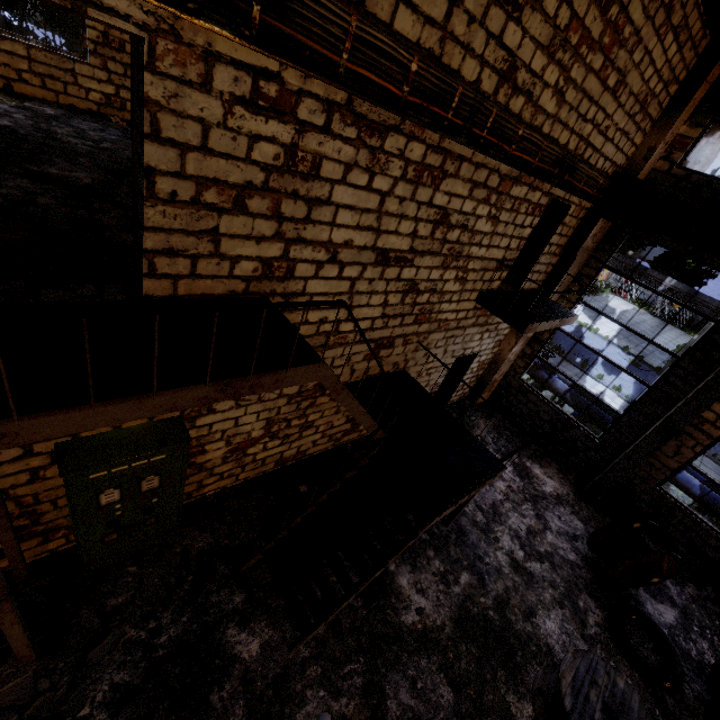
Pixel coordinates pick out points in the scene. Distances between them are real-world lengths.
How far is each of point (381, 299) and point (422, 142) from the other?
2435mm

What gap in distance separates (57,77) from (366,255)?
9658mm

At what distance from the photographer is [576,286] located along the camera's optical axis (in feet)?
33.9

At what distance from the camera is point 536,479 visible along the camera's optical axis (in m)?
10.4

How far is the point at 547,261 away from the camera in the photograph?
9.55m

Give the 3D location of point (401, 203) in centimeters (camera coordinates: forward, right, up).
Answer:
(516, 59, 225)

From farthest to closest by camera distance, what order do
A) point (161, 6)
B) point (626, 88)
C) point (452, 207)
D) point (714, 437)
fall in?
1. point (714, 437)
2. point (626, 88)
3. point (452, 207)
4. point (161, 6)

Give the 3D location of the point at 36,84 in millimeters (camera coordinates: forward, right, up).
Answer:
(8578, -7707, 6554)

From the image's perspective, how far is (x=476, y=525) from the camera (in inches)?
329

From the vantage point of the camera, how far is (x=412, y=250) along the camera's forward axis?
235 inches

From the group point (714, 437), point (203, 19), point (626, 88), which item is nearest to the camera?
point (203, 19)

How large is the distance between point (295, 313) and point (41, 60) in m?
9.56

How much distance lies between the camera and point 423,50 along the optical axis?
3.96 m

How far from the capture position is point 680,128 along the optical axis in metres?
8.33

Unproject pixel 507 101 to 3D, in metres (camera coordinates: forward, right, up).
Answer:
(5.17, 2.13, 3.71)

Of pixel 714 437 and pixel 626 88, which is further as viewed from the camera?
pixel 714 437

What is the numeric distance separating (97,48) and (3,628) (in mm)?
11870

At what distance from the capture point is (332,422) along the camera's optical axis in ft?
26.2

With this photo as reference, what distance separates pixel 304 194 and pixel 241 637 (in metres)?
6.21

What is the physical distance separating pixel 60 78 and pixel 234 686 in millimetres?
13140

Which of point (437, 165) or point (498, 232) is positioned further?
point (498, 232)

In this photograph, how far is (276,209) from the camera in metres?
4.09

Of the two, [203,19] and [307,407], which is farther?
[307,407]
